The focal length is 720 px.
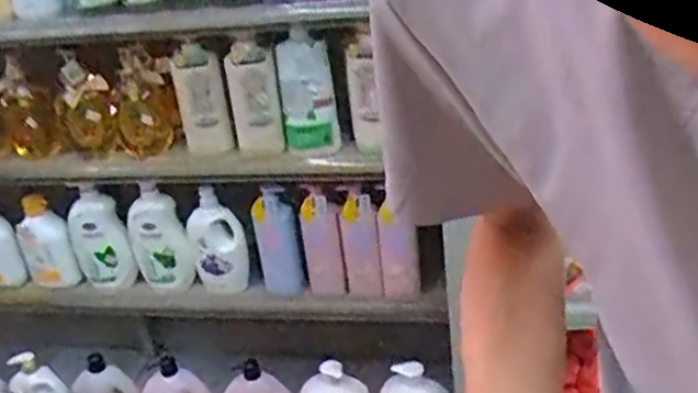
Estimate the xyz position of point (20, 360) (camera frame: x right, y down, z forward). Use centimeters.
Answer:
(-75.2, 37.5, 165.6)

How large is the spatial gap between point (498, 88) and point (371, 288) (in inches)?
42.71

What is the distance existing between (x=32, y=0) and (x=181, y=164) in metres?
0.365

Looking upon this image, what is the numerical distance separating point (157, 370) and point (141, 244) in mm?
292

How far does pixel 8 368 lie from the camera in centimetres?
168.4

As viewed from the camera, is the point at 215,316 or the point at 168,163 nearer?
the point at 168,163

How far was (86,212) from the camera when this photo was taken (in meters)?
1.458

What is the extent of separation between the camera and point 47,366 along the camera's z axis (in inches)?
62.96

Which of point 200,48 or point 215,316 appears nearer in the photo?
point 200,48

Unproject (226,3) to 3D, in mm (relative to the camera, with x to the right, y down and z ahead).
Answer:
(-202, -318, 1197)

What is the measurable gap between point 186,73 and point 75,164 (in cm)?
32.0

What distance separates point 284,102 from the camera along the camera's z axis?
4.136 ft

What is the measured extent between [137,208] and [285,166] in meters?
0.320

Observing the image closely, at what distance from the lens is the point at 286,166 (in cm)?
134.9

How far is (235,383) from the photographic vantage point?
1489 mm

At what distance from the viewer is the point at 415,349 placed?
1.443 meters

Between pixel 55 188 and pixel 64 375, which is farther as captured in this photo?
pixel 64 375

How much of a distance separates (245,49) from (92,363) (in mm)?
758

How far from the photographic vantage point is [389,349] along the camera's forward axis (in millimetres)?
1451

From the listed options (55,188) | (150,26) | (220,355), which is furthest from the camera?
(220,355)

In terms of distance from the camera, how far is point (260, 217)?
54.31 inches

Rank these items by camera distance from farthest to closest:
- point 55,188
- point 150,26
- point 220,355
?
point 220,355, point 55,188, point 150,26

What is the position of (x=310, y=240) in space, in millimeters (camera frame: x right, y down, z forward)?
(-74, 85, 1379)
